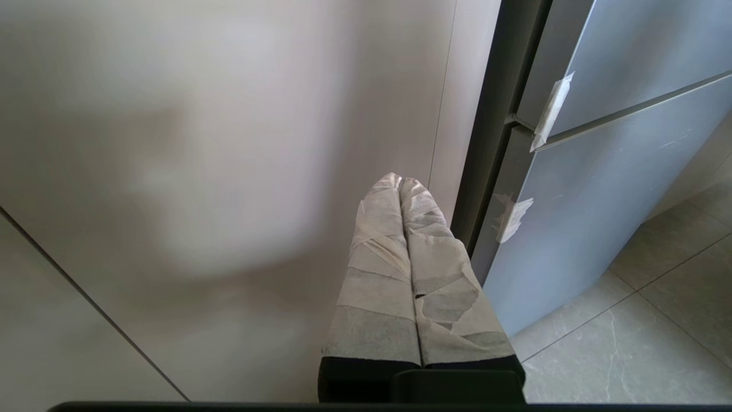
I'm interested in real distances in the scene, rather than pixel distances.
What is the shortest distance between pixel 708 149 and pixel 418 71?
1172 mm

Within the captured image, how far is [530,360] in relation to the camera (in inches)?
42.73

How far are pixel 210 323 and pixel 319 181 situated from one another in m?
0.270

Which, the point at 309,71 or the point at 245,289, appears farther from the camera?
the point at 245,289

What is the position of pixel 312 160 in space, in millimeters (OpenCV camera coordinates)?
(-60, -52, 438)

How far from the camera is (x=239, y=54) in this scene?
32.7 cm

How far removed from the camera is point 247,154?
39.3cm

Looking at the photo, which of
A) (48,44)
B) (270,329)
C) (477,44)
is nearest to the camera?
(48,44)

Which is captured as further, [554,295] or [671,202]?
[671,202]

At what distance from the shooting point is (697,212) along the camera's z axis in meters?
1.453

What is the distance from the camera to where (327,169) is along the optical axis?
0.458 meters

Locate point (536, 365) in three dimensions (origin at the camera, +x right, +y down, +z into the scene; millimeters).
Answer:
(497, 463, 1079)

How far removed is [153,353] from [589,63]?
676 mm

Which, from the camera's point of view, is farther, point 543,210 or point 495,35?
point 543,210

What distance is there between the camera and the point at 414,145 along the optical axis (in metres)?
0.506

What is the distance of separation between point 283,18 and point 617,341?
128.4cm

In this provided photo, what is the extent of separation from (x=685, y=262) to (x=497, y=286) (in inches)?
40.01

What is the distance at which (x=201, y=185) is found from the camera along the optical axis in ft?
1.280

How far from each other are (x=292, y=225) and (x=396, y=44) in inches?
9.86

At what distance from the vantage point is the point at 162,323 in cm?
49.4

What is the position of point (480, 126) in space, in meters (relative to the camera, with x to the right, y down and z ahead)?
(0.179, -0.122, 0.585)

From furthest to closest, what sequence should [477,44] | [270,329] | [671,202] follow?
[671,202]
[270,329]
[477,44]

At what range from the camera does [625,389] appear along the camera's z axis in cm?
103.5
